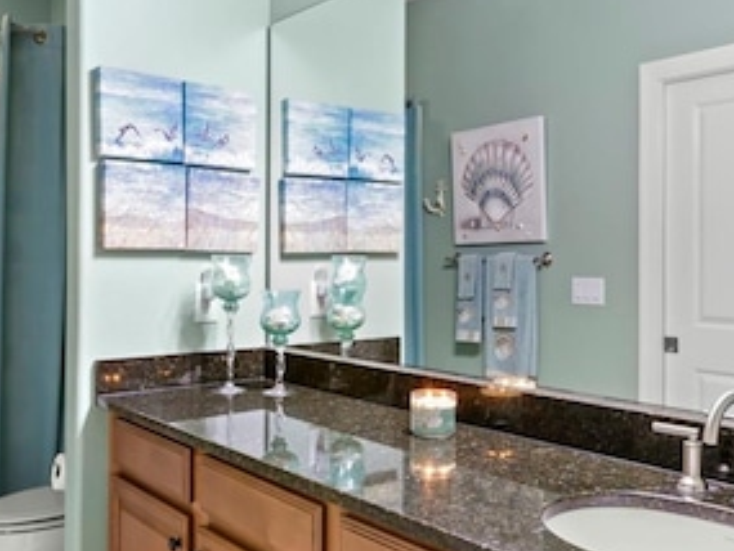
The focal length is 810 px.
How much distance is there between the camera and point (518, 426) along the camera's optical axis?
5.67ft

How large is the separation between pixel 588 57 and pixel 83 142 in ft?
4.59

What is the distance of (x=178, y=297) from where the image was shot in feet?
7.94

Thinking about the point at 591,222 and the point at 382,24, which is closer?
the point at 591,222

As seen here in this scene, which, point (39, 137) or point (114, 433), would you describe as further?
point (39, 137)

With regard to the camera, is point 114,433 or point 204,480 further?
point 114,433

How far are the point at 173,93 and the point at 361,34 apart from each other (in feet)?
1.91

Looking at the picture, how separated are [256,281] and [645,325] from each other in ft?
4.48

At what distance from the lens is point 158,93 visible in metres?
2.34

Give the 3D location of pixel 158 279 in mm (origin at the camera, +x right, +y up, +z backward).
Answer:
(-606, -9, -2382)

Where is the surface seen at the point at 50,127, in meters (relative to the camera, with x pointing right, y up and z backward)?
(-1.15, 0.54, -2.97)

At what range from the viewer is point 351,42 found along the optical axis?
2308 millimetres

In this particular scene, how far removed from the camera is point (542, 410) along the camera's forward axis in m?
1.68

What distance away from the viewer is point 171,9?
2.39 m

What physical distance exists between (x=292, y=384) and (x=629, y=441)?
118 centimetres

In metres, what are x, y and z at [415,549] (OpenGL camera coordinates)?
(0.07, -0.40, -1.21)

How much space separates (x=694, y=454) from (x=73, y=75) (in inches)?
73.5

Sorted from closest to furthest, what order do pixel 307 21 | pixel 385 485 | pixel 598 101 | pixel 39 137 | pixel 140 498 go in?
pixel 385 485 < pixel 598 101 < pixel 140 498 < pixel 307 21 < pixel 39 137

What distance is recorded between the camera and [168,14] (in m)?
2.39

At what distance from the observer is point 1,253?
2.89 m

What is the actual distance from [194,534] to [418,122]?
1121mm

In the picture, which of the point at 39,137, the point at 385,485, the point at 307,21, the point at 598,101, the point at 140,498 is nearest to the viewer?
the point at 385,485

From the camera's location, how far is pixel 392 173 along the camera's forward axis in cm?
217
